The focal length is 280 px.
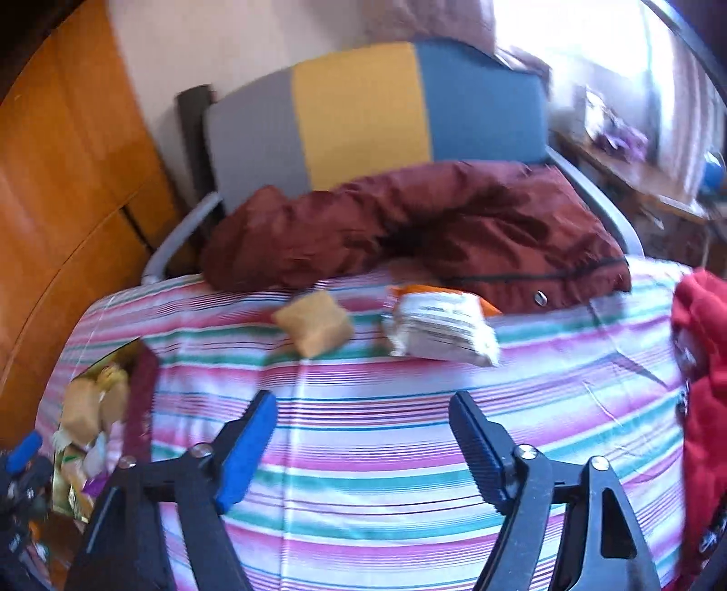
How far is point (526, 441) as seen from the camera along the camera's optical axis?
0.672ft

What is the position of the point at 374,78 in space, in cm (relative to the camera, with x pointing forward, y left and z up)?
(58.3, -3.5, 67.4)

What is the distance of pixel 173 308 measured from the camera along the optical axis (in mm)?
430

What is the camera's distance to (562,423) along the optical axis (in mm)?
204

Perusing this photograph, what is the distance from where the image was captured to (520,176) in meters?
0.288

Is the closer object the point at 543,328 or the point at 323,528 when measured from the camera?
the point at 323,528

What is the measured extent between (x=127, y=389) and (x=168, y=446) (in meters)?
0.142

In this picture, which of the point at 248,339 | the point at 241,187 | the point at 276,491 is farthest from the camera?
the point at 241,187

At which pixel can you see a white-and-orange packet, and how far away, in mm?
(438, 329), 238 mm

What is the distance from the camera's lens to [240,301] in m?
0.391

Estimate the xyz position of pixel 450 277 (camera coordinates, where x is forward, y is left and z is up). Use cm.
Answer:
(31.0, -10.3, 4.5)

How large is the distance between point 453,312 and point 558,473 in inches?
7.54

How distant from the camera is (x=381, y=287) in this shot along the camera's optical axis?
35.7 centimetres

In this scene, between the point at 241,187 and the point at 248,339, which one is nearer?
the point at 248,339

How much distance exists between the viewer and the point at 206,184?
3.130ft

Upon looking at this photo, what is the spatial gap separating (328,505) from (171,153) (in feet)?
5.328

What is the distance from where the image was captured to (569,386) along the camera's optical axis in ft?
0.738

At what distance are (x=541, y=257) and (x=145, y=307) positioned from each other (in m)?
0.715
